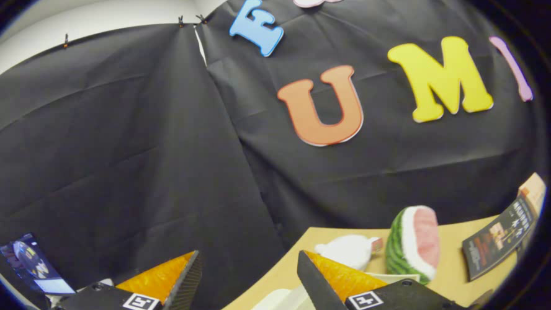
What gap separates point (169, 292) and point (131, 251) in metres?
0.85

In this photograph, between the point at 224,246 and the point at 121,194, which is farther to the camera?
the point at 224,246

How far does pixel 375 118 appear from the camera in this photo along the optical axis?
63.5 centimetres

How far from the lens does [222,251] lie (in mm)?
801

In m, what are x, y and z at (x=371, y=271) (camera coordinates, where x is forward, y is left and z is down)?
(0.432, -0.293, 0.376)

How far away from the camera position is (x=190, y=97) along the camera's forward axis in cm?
82.6

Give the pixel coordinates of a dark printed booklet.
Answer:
(496, 237)

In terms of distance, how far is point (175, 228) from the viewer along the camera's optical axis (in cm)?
71.2

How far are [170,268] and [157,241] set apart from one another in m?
0.79

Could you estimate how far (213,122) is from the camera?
0.88 meters

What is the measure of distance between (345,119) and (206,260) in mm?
908

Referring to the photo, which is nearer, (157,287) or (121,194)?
(157,287)

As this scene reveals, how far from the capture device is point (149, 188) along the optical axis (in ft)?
2.25

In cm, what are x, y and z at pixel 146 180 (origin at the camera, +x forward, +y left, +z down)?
(68.0, 51.9, 11.4)

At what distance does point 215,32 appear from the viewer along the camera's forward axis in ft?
2.93

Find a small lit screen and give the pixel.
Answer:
[31,261]

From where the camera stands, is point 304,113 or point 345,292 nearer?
point 345,292

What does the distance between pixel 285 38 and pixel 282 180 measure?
0.74 metres

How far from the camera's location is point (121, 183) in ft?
2.01
